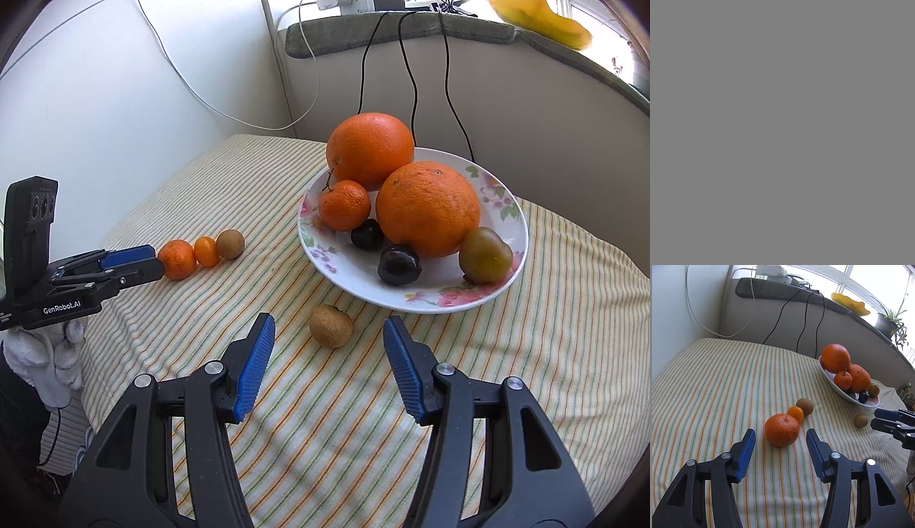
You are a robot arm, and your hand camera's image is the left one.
Q1. Between the lone brown fruit near <330, 331> and the stemmed mandarin near <344, 205>, which is nearer the lens?
A1. the lone brown fruit

Q2. What's the length of the vector from the stemmed mandarin near <344, 205> to the lone brown fruit near <330, 331>?
A2. around 8.1 cm

Q3. Any idea how wide the lone brown fruit near <330, 331> is?
A3. around 2.7 cm

